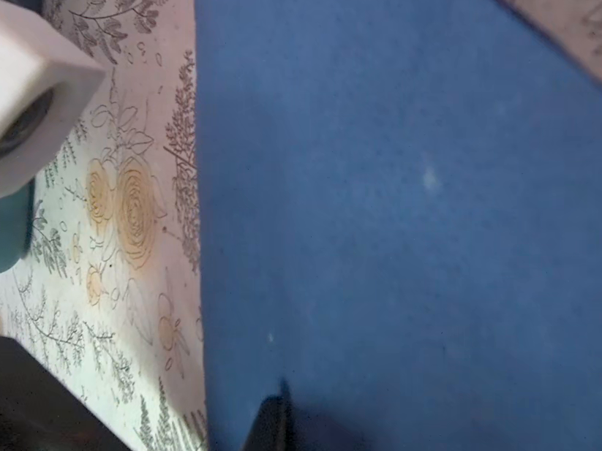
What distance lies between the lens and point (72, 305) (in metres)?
0.255

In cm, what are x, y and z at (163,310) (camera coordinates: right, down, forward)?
(-4.6, 2.5, 17.4)

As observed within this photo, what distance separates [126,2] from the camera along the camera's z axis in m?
0.180

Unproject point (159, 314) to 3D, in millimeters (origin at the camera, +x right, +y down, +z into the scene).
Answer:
(-48, 27, 177)

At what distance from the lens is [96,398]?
23.4 cm

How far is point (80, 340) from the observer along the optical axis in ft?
0.813

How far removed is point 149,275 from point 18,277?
0.684 feet

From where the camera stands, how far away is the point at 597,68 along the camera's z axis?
6.2 centimetres

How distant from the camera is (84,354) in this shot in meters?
0.244

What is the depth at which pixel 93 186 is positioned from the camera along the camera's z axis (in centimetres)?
21.9

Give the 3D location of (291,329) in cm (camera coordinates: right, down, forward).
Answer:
(-0.2, 1.8, 10.1)

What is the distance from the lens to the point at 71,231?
0.816ft

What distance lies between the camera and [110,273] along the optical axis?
21.2 cm
